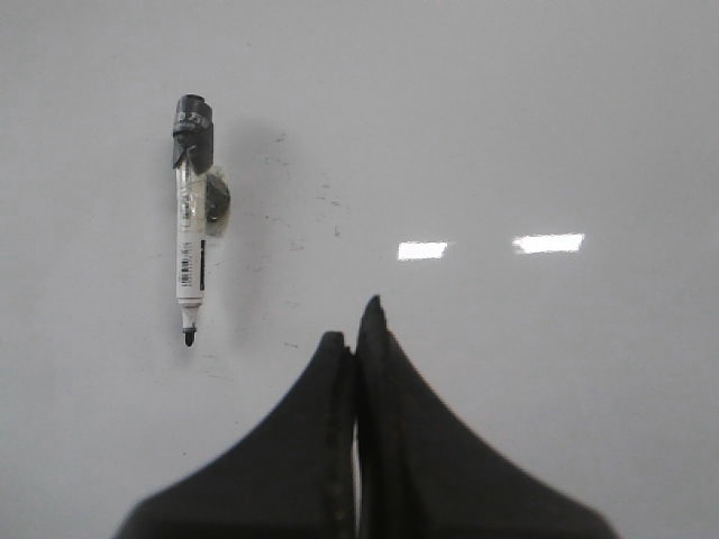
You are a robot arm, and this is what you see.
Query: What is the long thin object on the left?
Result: It is a marker pen with a white barrel.
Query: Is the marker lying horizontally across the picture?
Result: No, it's upright.
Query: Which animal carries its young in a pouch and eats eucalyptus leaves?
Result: The koala carries its young in a pouch and eats eucalyptus leaves.
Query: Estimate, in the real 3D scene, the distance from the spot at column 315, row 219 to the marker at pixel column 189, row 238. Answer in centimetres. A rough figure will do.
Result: 7
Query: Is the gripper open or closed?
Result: Closed, or nearly so.
